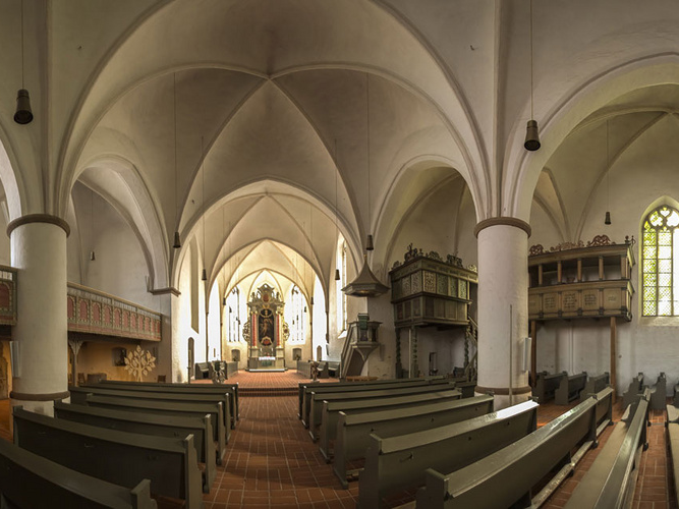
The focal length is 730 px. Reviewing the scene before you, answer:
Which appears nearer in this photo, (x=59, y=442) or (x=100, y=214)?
(x=59, y=442)

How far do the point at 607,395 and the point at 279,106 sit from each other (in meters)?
11.0

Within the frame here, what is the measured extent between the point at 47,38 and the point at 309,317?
97.1ft

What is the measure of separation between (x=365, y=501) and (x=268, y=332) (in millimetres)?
34737

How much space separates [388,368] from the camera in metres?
21.1

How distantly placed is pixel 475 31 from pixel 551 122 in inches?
80.3

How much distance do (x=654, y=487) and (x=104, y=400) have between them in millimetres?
6040

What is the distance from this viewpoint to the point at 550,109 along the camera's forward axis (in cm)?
1315

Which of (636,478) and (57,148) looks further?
(57,148)

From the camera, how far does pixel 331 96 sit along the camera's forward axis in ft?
57.2

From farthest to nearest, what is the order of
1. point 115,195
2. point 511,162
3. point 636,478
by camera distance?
point 115,195
point 511,162
point 636,478

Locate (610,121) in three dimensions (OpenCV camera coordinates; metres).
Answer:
(7.04, -3.52, 20.43)

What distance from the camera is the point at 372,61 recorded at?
14357mm

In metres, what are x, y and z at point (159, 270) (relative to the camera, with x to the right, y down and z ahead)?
(-5.05, 0.44, 19.76)

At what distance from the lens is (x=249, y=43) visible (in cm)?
1515

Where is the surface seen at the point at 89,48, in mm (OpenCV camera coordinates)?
(-4178, -3430, 11652)

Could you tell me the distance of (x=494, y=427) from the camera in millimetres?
6419

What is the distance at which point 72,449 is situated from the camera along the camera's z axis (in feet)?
17.9

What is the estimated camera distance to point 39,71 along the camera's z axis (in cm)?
1126

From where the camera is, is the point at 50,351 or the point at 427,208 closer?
the point at 50,351

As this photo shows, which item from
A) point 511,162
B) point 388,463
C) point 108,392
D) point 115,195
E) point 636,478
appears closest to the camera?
point 388,463

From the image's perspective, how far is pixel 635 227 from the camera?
21822mm

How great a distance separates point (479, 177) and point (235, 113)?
6.77 meters
